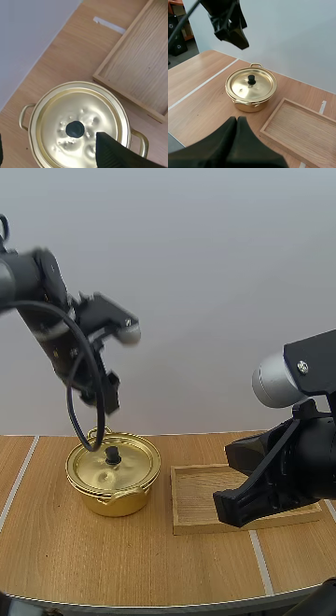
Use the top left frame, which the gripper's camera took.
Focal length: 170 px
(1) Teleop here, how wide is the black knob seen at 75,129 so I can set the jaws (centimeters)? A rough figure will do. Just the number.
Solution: 3
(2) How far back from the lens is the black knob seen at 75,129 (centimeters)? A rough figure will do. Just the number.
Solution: 25
